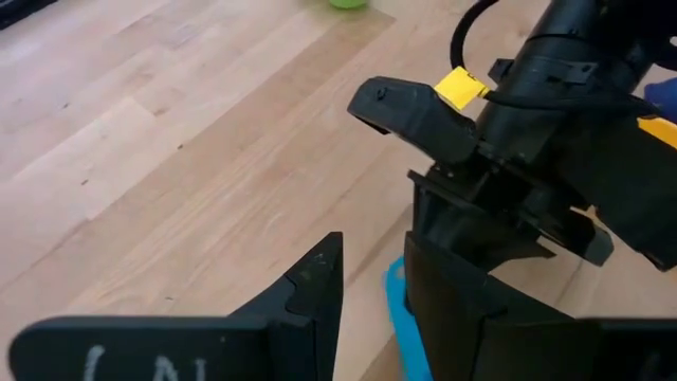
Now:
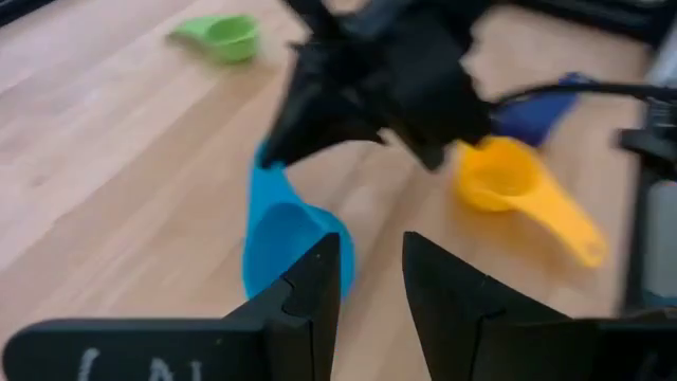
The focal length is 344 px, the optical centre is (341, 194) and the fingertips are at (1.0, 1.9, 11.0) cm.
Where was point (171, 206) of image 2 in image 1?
[280, 148]
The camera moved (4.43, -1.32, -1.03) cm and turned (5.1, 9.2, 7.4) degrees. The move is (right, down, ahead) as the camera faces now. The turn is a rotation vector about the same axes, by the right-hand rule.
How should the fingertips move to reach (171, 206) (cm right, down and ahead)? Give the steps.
Match in image 1: (280, 148)
Lens distortion: small
With the camera's turn undone = (280, 148) rotated by (-5.1, -9.2, -7.4) degrees = (218, 190)
Parallax in x = 218 - 171 = 47 px
Pixels from centre = 218 - 341 = -123 px
Depth = (focal length * move right - pixels from centre * move ahead) / parallax = (344 * 4.43 - (-123) * (-1.03)) / 47 = (1523.92 - 126.69) / 47 = 1397.23 / 47 = 29.7 cm
Right of the camera = (x - centre x) * depth / focal length = (171 - 341) * 29.7 / 344 = -14.7 cm
Down from the camera = (y - centre y) * depth / focal length = (206 - 194) * 29.7 / 344 = 1.0 cm
Offset = (right, down, depth) - fingertips = (-14.7, 1.0, 29.7) - (1.0, 1.9, 11.0) = (-15.7, -0.9, 18.7) cm
Between the fingers? no
